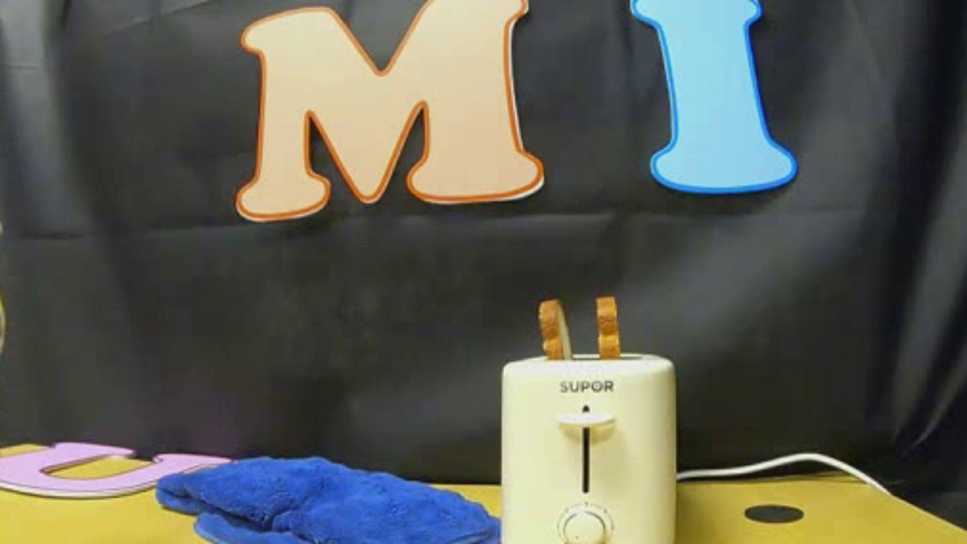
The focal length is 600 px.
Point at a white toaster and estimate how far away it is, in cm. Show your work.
Pixel: (586, 420)
Edges: (502, 460), (674, 460)
Apparent size = 674 - 502 = 172 px
Actual size ≈ 12.4 cm
Depth = focal length * actual size / apparent size = 600 * 12.4 / 172 = 43.3 cm
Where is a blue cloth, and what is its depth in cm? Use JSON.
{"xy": [314, 516], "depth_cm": 46.2}
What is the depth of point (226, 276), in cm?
76.4
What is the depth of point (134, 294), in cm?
79.6
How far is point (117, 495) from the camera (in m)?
0.59
